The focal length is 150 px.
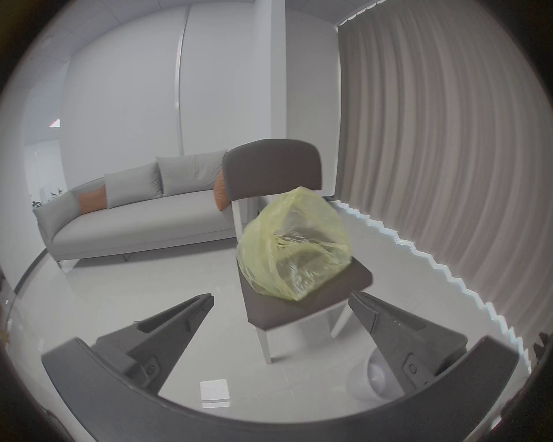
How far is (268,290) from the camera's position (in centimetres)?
33.6

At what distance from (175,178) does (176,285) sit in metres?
0.967

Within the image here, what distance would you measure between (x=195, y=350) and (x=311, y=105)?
2.512 meters

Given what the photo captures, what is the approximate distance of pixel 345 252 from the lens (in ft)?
1.299

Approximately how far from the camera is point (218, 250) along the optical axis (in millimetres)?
1201

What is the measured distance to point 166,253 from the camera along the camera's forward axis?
1.126 metres

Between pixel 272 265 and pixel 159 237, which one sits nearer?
pixel 272 265

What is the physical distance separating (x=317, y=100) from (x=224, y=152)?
140.2cm

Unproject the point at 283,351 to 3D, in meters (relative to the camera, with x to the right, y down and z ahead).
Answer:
(0.027, 0.583, 0.544)

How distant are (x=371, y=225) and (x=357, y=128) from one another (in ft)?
4.020

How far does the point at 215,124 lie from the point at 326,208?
1625 mm

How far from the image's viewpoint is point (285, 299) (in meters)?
0.342

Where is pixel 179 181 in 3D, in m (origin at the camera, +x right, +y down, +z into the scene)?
(-0.938, -0.391, 1.239)

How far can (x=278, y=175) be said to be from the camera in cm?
54.2

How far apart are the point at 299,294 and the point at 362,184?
6.017 ft

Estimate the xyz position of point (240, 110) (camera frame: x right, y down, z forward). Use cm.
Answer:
(-40.8, -120.9, 135.1)

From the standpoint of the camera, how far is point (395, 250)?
1.153 metres

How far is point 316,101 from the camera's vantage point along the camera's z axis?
5.171 feet

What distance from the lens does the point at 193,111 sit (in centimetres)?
122.2

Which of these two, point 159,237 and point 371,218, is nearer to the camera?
point 159,237

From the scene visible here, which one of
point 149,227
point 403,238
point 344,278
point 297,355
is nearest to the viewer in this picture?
point 344,278

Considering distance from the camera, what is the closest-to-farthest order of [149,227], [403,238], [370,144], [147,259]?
[149,227], [147,259], [403,238], [370,144]

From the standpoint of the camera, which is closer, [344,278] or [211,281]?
[344,278]
